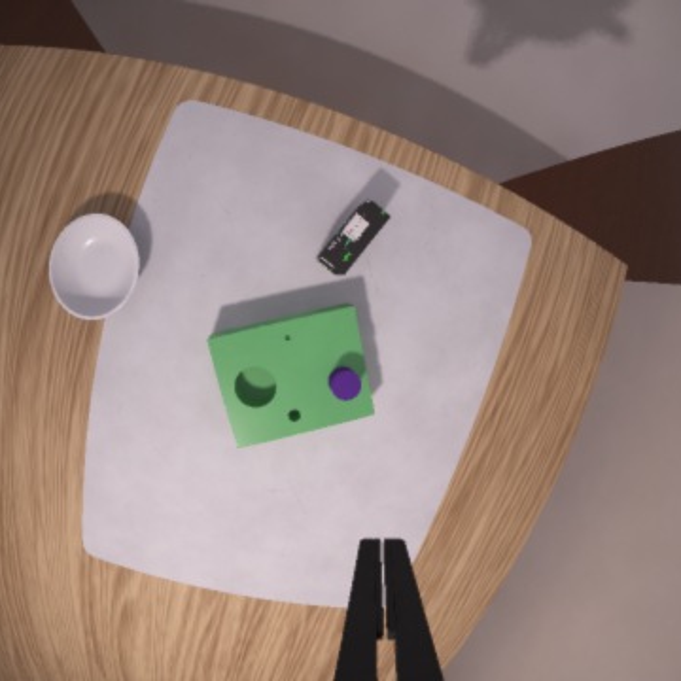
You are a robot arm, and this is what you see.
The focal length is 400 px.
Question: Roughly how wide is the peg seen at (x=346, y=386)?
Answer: 2.8 cm

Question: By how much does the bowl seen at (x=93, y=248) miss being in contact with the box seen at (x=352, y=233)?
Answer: 16.8 cm

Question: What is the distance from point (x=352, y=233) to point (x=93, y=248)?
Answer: 25.8 cm

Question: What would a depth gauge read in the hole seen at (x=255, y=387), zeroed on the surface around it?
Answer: 2.1 cm

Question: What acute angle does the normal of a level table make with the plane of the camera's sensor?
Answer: 76 degrees

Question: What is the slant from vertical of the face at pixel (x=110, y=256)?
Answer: 88 degrees

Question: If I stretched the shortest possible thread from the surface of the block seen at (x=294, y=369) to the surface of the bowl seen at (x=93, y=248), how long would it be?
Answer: 8.5 cm

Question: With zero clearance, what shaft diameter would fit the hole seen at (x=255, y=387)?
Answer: 3.9 cm

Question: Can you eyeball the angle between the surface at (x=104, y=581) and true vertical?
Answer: 90 degrees

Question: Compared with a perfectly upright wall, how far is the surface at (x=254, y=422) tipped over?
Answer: 90 degrees

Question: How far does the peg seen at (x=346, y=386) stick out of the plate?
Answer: 1.9 cm

